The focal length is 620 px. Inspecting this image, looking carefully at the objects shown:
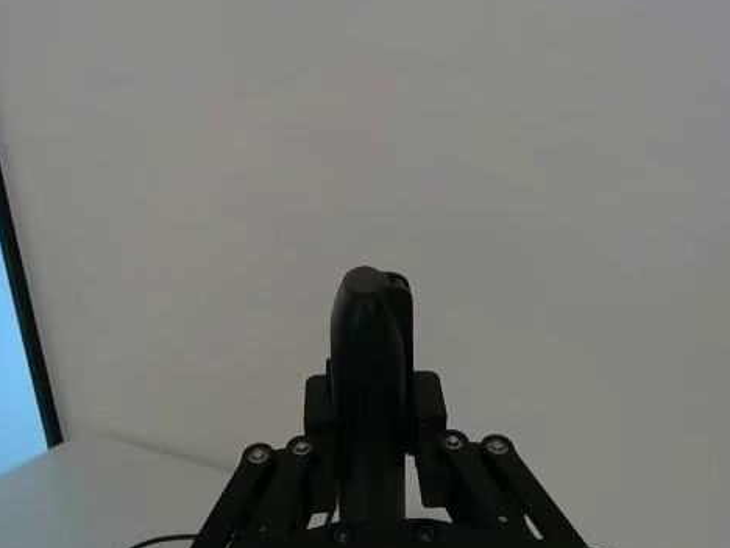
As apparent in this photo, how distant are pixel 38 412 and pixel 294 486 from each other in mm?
1004

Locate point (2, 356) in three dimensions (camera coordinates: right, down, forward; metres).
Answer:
(-0.601, 0.137, 0.994)

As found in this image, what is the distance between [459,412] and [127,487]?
0.396 meters

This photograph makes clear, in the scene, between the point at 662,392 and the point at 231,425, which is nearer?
the point at 662,392

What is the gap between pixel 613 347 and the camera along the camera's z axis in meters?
0.474

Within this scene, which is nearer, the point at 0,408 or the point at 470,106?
the point at 470,106

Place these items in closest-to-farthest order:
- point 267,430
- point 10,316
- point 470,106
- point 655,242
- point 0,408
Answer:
point 655,242
point 470,106
point 267,430
point 10,316
point 0,408

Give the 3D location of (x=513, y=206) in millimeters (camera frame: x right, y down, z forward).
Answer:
(116, -53, 482)

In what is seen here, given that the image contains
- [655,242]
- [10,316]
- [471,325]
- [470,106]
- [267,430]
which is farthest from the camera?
[10,316]

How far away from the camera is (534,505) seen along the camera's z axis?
130mm

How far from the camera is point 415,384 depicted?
16.4 cm

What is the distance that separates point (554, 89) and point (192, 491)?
0.549 metres

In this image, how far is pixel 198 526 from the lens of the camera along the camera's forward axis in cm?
61.3

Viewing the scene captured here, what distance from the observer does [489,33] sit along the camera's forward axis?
45.4 cm

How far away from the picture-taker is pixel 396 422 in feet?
0.514

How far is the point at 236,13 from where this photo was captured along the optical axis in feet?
1.822

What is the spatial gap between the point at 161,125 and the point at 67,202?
204mm

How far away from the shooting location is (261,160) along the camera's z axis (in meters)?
0.588

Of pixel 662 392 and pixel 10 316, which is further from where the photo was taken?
pixel 10 316

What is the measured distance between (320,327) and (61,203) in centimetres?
39.5

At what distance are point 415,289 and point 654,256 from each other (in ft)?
0.636

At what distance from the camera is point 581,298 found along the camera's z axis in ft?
1.560

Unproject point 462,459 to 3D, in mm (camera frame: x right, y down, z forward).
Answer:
(23, 44, 145)
